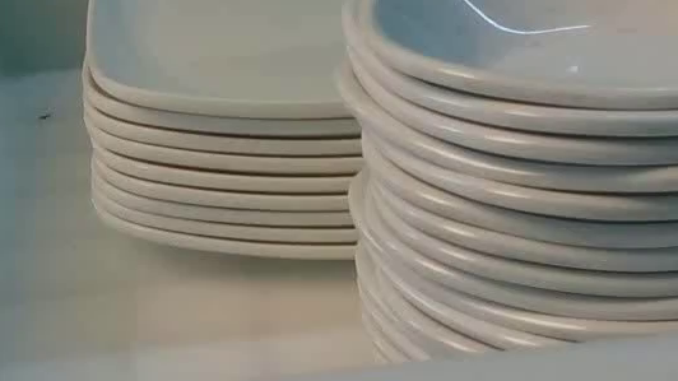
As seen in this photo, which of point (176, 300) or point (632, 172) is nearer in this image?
point (632, 172)

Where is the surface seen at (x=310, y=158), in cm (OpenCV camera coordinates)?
(-0.9, -1.0, 38.0)

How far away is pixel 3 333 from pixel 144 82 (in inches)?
4.01

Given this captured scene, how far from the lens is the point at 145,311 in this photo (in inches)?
15.95

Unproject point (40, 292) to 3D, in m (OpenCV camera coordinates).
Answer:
(-0.110, 0.038, 0.420)

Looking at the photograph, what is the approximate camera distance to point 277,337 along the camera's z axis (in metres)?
0.389

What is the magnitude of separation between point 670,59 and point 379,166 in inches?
2.89

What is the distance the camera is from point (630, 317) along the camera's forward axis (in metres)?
0.250

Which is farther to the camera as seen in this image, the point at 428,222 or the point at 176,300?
the point at 176,300

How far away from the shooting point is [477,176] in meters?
0.248

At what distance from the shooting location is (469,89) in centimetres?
24.1

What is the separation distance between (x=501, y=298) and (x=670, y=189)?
0.047 m

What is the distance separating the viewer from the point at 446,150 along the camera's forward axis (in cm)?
25.0

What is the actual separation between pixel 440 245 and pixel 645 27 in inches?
3.33

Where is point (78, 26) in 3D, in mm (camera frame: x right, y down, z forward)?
(-135, -85, 596)

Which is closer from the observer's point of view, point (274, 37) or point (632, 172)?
point (632, 172)

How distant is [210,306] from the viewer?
40.6 cm

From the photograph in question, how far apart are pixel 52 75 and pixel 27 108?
0.039 m

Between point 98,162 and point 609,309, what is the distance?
0.695 ft

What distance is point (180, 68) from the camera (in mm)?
411

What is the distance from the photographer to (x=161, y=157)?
0.386 m
